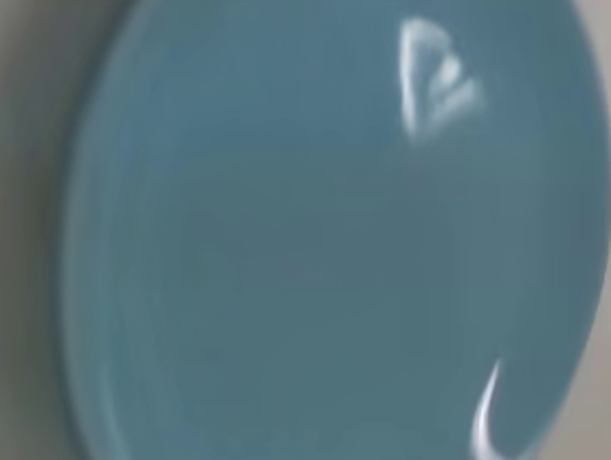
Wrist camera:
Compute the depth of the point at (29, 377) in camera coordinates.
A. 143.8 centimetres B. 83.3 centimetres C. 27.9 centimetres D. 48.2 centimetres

C

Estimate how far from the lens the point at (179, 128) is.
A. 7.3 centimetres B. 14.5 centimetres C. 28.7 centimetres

C

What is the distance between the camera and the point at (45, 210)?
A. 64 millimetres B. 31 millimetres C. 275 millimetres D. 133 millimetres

C

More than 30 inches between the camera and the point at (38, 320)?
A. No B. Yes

A

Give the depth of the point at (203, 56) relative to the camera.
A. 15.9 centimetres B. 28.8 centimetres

B

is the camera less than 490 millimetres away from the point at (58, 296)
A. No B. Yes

B

